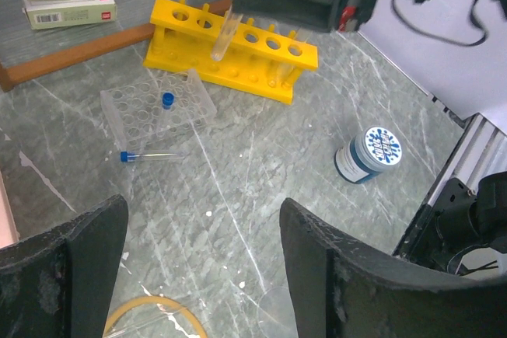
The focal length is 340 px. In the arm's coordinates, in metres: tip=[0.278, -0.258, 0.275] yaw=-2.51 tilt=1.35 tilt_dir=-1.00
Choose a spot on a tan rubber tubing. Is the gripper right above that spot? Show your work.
Tan rubber tubing: pixel (148, 300)
Spot straight below the gripper: (150, 277)
Offset right in the image: about -0.001 m
Offset up in the image: about -0.024 m
Image right, in the arm's axes = (cos(yaw), sin(yaw)) = (cos(-2.51), sin(-2.51)) = (-0.807, -0.590)
Image up, in the arm's axes = (-sin(yaw), cos(yaw)) = (0.590, -0.807)
Move = offset right * image right + offset up * image up = -0.001 * (-0.807, -0.590) + (-0.024) * (0.590, -0.807) = (-0.013, 0.020) m
New position = tip + move = (0.278, -0.258) + (-0.013, 0.020) = (0.265, -0.238) m
Distance to move = sqrt((-0.013)^2 + 0.020^2) = 0.024 m
Lined up (within 0.02 m)? 0.024 >= 0.02, so no
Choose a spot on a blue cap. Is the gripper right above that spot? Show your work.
Blue cap: pixel (168, 96)
Spot straight below the gripper: (150, 277)
Offset right in the image: about -0.005 m, ignoring height (the point only appears right of the landing spot because of the viewpoint)
Offset up in the image: about 0.182 m
Image right, in the arm's axes = (cos(yaw), sin(yaw)) = (cos(-2.51), sin(-2.51)) = (-0.807, -0.590)
Image up, in the arm's axes = (-sin(yaw), cos(yaw)) = (0.590, -0.807)
Move = offset right * image right + offset up * image up = -0.005 * (-0.807, -0.590) + 0.182 * (0.590, -0.807) = (0.111, -0.144) m
New position = tip + move = (0.278, -0.258) + (0.111, -0.144) = (0.389, -0.402) m
Distance to move = sqrt(0.111^2 + (-0.144)^2) = 0.182 m
Lined up (within 0.02 m)? 0.182 >= 0.02, so no
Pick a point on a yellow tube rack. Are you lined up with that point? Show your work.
Yellow tube rack: pixel (184, 52)
Spot straight below the gripper: (150, 277)
Offset right in the image: about 0.019 m
Offset up in the image: about 0.318 m
Image right, in the arm's axes = (cos(yaw), sin(yaw)) = (cos(-2.51), sin(-2.51)) = (-0.807, -0.590)
Image up, in the arm's axes = (-sin(yaw), cos(yaw)) = (0.590, -0.807)
Move = offset right * image right + offset up * image up = 0.019 * (-0.807, -0.590) + 0.318 * (0.590, -0.807) = (0.172, -0.268) m
New position = tip + move = (0.278, -0.258) + (0.172, -0.268) = (0.450, -0.526) m
Distance to move = sqrt(0.172^2 + (-0.268)^2) = 0.318 m
Lined up (within 0.02 m)? 0.318 >= 0.02, so no
